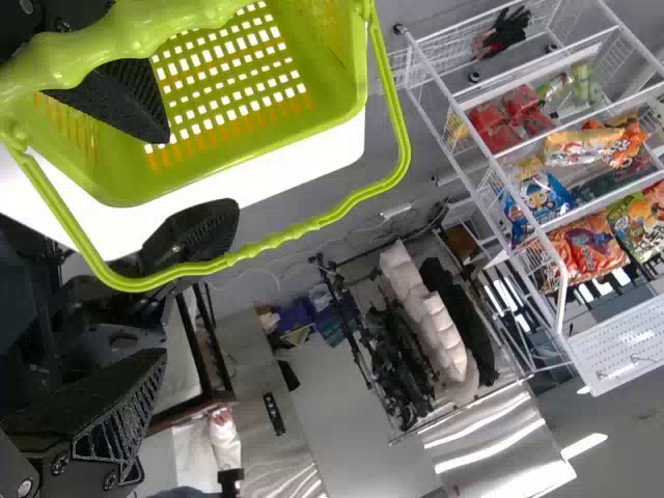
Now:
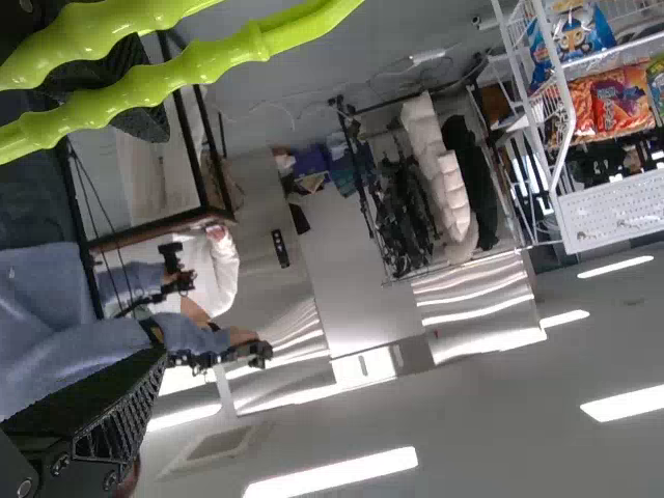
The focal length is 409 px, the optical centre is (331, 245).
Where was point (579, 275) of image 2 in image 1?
[579, 391]
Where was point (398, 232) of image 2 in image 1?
[397, 380]
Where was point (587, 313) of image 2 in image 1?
[605, 436]
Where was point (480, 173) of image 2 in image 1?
[466, 309]
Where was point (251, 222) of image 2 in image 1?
[241, 387]
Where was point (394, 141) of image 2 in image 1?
[379, 290]
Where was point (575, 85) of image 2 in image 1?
[552, 237]
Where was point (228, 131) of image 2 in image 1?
[214, 298]
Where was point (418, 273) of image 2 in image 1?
[425, 422]
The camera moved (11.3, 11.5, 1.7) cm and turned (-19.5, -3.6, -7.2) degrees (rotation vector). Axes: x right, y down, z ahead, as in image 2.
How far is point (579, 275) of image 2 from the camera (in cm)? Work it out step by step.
Match in image 1: (579, 391)
Lens distortion: small
With the camera's turn undone = (579, 391) rotated by (19.5, 3.6, 7.2) degrees = (585, 279)
Shift in x = 585 - 579 = 6 px, too small to triangulate
Depth ≈ 706.0 cm
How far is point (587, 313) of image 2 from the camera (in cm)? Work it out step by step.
Match in image 1: (605, 436)
Lens distortion: small
With the camera's turn undone = (605, 436) rotated by (19.5, 3.6, 7.2) degrees = (596, 320)
Shift in x = 596 - 587 = 9 px, too small to triangulate
Depth ≈ 486.3 cm
